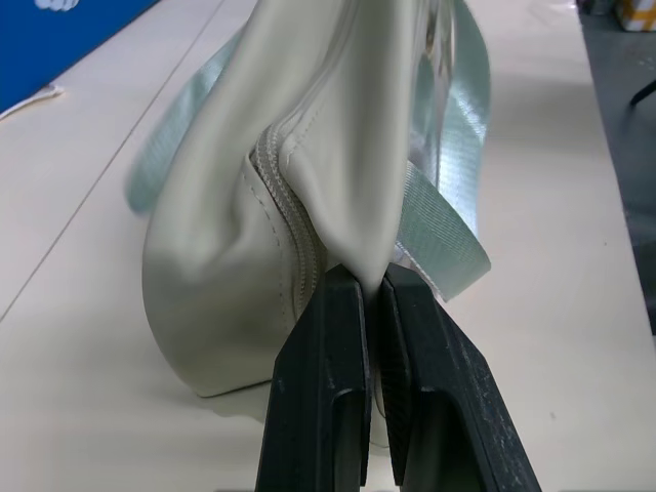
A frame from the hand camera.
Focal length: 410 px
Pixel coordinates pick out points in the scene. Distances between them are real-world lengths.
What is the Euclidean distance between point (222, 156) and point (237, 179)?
approx. 0.012 m
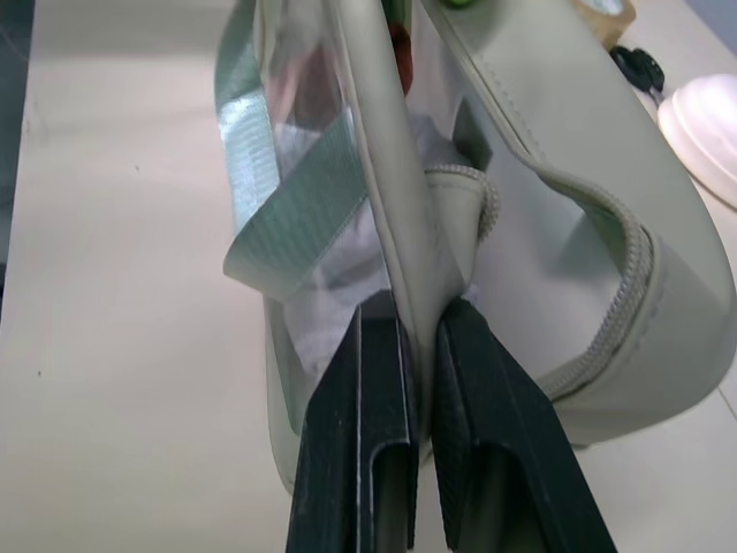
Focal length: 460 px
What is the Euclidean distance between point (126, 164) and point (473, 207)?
approx. 0.237 m
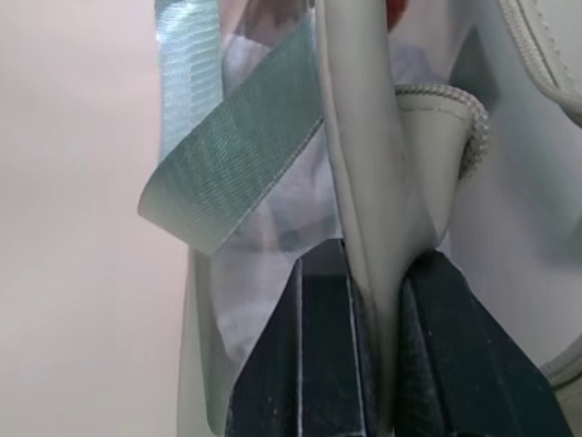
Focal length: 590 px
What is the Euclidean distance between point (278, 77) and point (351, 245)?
approx. 0.048 m
